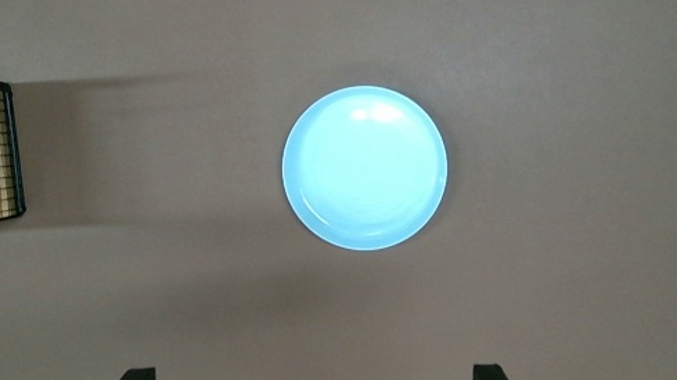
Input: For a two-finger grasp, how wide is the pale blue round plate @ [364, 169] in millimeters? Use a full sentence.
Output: The pale blue round plate @ [364, 169] is approximately 185 mm in width.
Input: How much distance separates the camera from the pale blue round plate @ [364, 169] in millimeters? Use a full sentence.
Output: The pale blue round plate @ [364, 169] is at a depth of 610 mm.
